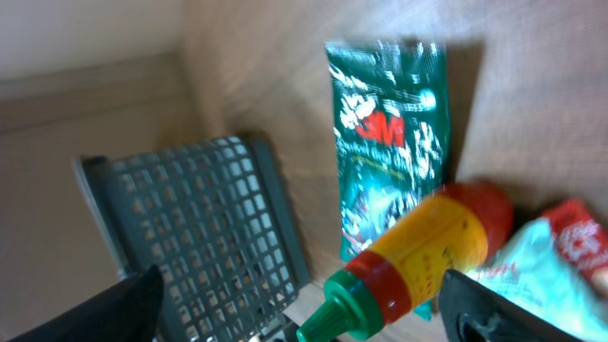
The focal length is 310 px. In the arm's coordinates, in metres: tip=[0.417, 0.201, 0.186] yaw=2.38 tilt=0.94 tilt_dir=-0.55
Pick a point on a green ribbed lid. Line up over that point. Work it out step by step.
Green ribbed lid: at (349, 313)
Going straight down, the gripper lands at: (553, 123)
Error right in the picture ≈ -0.015 m
Error up in the picture ≈ -0.082 m
Picture right, in the arm's axes = (cos(yaw), sin(yaw)) = (cos(2.38), sin(2.38)) = (-0.724, 0.690)
Picture up, in the arm's axes = (-sin(yaw), cos(yaw)) = (-0.690, -0.724)
Move = error right × picture right + error up × picture up = -0.015 × (-0.724, 0.690) + (-0.082) × (-0.690, -0.724) = (0.067, 0.049) m
Goal = tip + move = (0.417, 0.201) + (0.067, 0.049) = (0.484, 0.250) m
Length of the move = √(0.067² + 0.049²) = 0.083 m
Lined up to begin with (within 0.02 m)? 0.083 ≥ 0.02, so no
